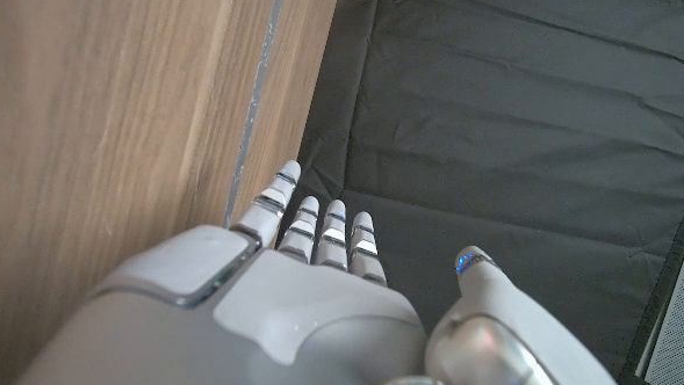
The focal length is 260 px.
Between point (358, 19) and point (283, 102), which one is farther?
point (358, 19)

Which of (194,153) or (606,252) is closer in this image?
(194,153)

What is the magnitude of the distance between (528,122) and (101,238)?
0.66 metres

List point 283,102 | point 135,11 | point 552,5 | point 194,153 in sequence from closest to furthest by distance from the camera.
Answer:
point 135,11
point 194,153
point 283,102
point 552,5

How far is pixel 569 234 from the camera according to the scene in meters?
0.54

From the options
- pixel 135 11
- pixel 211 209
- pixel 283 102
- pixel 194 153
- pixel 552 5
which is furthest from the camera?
pixel 552 5

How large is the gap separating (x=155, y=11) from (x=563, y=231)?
72.2 cm

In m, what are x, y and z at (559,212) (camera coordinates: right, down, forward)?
(0.467, 0.041, 0.539)

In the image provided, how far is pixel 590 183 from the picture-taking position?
0.53 metres

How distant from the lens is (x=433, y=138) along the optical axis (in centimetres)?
53.0

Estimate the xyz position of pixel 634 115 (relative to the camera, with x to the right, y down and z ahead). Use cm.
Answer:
(60.2, -14.6, 52.0)

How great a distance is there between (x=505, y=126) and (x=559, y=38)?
0.18 metres

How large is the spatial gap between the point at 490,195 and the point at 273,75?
477mm

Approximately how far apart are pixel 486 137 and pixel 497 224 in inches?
6.81

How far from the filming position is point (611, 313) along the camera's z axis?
558 millimetres

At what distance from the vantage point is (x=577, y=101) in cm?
52.0

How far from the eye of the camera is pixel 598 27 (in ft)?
1.67

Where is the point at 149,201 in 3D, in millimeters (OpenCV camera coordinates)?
(-113, 5, 155)

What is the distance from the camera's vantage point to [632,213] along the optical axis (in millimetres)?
538

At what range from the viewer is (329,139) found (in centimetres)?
53.4

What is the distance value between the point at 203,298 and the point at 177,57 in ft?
0.48

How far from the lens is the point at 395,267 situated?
1.811ft

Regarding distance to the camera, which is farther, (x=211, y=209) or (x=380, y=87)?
(x=380, y=87)
